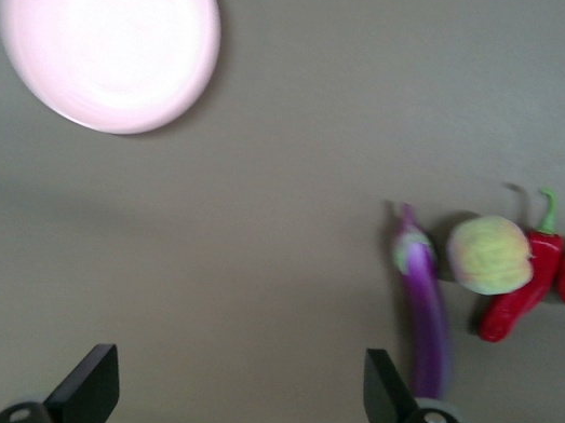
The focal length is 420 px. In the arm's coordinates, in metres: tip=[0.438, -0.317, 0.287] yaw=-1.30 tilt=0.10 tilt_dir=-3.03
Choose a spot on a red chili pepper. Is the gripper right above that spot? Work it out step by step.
Red chili pepper: at (508, 306)
Where the gripper would land: (263, 221)
Gap right in the image ≈ 0.259 m
Gap up in the image ≈ -0.091 m
Image right, in the arm's axes = (cos(yaw), sin(yaw)) = (cos(-1.30), sin(-1.30)) = (0.267, -0.964)
Image up, in the arm's axes = (-sin(yaw), cos(yaw)) = (0.964, 0.267)
Move = gap right × image right + gap up × image up = 0.259 × (0.267, -0.964) + (-0.091) × (0.964, 0.267) = (-0.019, -0.274) m
Goal = tip + move = (0.438, -0.317) + (-0.019, -0.274) = (0.419, -0.591) m
Length of the move = √((-0.019)² + (-0.274)²) = 0.275 m
Lined up (within 0.02 m)? 0.275 ≥ 0.02, so no
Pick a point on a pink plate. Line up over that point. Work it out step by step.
Pink plate: at (109, 31)
Where the gripper would land: (263, 221)
Gap right in the image ≈ -0.146 m
Gap up in the image ≈ 0.193 m
Image right, in the arm's axes = (cos(yaw), sin(yaw)) = (cos(-1.30), sin(-1.30)) = (0.267, -0.964)
Image up, in the arm's axes = (-sin(yaw), cos(yaw)) = (0.964, 0.267)
Move = gap right × image right + gap up × image up = -0.146 × (0.267, -0.964) + 0.193 × (0.964, 0.267) = (0.147, 0.192) m
Goal = tip + move = (0.438, -0.317) + (0.147, 0.192) = (0.585, -0.125) m
Length of the move = √(0.147² + 0.192²) = 0.242 m
Lined up already (within 0.02 m)? 0.242 ≥ 0.02, so no
